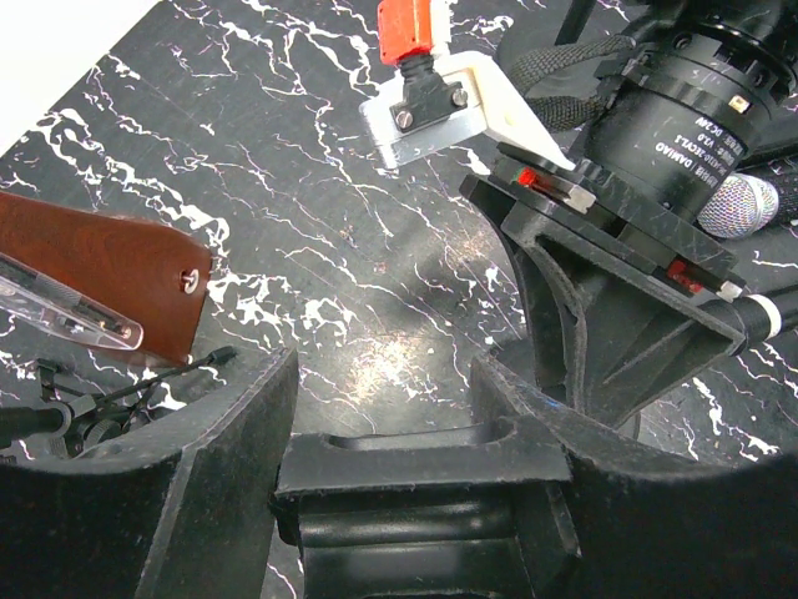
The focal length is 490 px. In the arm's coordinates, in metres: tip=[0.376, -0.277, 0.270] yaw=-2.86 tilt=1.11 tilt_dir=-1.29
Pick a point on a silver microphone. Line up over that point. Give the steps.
Silver microphone: pixel (743, 205)
Where the gripper would land: (387, 398)
Error right in the image: about 0.274 m
Error up in the image: about 0.144 m
Image right, in the arm's axes = (cos(yaw), sin(yaw)) = (cos(-2.86), sin(-2.86)) = (-0.961, -0.278)
Image up, in the arm's axes = (-sin(yaw), cos(yaw)) = (0.278, -0.961)
Move = error right * image right + error up * image up = 0.274 * (-0.961, -0.278) + 0.144 * (0.278, -0.961) = (-0.223, -0.215) m
New position = tip + move = (0.376, -0.277) + (-0.223, -0.215) = (0.153, -0.492) m
Distance to move = sqrt((-0.223)^2 + (-0.215)^2) = 0.310 m
Already lined up (within 0.02 m)? 0.310 >= 0.02, so no
